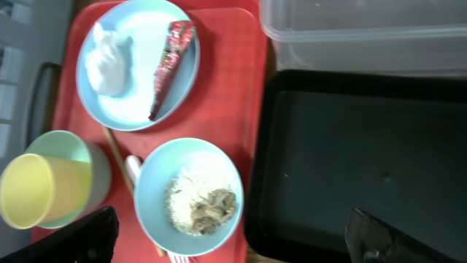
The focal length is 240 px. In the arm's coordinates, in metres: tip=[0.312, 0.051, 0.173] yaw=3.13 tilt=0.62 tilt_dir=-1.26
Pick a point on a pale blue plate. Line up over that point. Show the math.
Pale blue plate: at (140, 18)
Spot straight below the gripper: (267, 186)
Gap right in the image ≈ -0.172 m
Gap up in the image ≈ 0.227 m
Image right, in the arm's axes = (cos(yaw), sin(yaw)) = (cos(3.13), sin(3.13)) = (-1.000, 0.012)
Image up, in the arm's axes = (-sin(yaw), cos(yaw)) = (-0.012, -1.000)
Move = gap right × image right + gap up × image up = -0.172 × (-1.000, 0.012) + 0.227 × (-0.012, -1.000) = (0.169, -0.229) m
Target = tip + move = (0.312, 0.051) + (0.169, -0.229) = (0.481, -0.178) m
Distance to move = √(0.169² + (-0.229)²) = 0.285 m
Lined up before moving (within 0.02 m)? 0.285 ≥ 0.02, so no
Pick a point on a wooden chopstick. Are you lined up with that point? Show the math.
Wooden chopstick: at (111, 139)
Spot straight below the gripper: (267, 186)
Gap right in the image ≈ -0.212 m
Gap up in the image ≈ 0.058 m
Image right, in the arm's axes = (cos(yaw), sin(yaw)) = (cos(3.13), sin(3.13)) = (-1.000, 0.012)
Image up, in the arm's axes = (-sin(yaw), cos(yaw)) = (-0.012, -1.000)
Move = gap right × image right + gap up × image up = -0.212 × (-1.000, 0.012) + 0.058 × (-0.012, -1.000) = (0.211, -0.061) m
Target = tip + move = (0.312, 0.051) + (0.211, -0.061) = (0.523, -0.010) m
Distance to move = √(0.211² + (-0.061)²) = 0.220 m
Lined up (within 0.02 m)? 0.220 ≥ 0.02, so no
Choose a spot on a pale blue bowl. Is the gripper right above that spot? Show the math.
Pale blue bowl: at (184, 152)
Spot straight below the gripper: (267, 186)
Gap right in the image ≈ -0.088 m
Gap up in the image ≈ 0.037 m
Image right, in the arm's axes = (cos(yaw), sin(yaw)) = (cos(3.13), sin(3.13)) = (-1.000, 0.012)
Image up, in the arm's axes = (-sin(yaw), cos(yaw)) = (-0.012, -1.000)
Move = gap right × image right + gap up × image up = -0.088 × (-1.000, 0.012) + 0.037 × (-0.012, -1.000) = (0.088, -0.038) m
Target = tip + move = (0.312, 0.051) + (0.088, -0.038) = (0.400, 0.013) m
Distance to move = √(0.088² + (-0.038)²) = 0.096 m
Lined up (within 0.02 m)? 0.096 ≥ 0.02, so no
